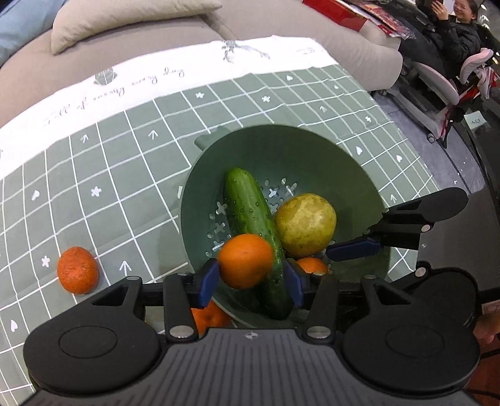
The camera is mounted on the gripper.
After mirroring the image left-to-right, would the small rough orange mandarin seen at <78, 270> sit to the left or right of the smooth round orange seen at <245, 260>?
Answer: right
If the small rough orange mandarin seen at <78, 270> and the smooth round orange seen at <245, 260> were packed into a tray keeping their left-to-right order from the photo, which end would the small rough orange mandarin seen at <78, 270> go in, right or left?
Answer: left
